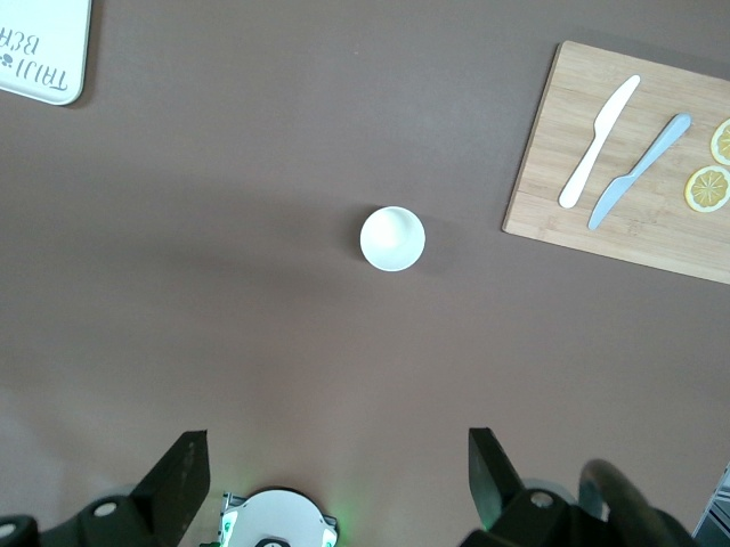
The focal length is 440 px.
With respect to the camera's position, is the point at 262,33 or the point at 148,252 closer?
the point at 262,33

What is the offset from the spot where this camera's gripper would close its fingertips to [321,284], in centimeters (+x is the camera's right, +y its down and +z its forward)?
(-5.4, -4.7, 45.4)

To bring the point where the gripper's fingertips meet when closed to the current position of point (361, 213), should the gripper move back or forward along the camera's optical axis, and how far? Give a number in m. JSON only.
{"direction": "forward", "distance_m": 0.429}

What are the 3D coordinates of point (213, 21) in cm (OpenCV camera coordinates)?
(-18.6, -30.9, 53.1)

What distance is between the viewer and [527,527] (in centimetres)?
9.4

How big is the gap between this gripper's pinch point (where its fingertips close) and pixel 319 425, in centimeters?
54.4

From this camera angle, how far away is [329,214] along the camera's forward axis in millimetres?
593

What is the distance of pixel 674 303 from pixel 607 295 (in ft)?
0.324

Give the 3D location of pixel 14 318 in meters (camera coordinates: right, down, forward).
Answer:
(-0.511, 0.063, 0.633)

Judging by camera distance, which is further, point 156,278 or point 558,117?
point 156,278

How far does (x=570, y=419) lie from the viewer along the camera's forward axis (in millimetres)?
672

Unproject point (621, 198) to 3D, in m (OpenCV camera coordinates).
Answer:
(0.332, -0.100, 0.573)

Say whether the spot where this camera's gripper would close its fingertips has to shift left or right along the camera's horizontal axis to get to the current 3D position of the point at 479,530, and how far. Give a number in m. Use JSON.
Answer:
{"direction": "right", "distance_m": 0.032}

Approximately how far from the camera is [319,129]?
22.20 inches

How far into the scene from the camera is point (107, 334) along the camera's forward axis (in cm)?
63.9

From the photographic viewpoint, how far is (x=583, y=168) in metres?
0.561

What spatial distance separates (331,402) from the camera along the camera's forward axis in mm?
666

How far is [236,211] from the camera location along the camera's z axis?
59.1 centimetres

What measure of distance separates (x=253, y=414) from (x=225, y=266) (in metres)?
0.234

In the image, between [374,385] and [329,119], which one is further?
[374,385]

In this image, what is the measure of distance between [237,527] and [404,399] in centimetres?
32.4

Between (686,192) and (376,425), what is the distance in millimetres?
537

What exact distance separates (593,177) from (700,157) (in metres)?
0.138

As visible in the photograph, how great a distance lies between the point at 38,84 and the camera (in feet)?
1.783

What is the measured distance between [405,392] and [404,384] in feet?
0.044
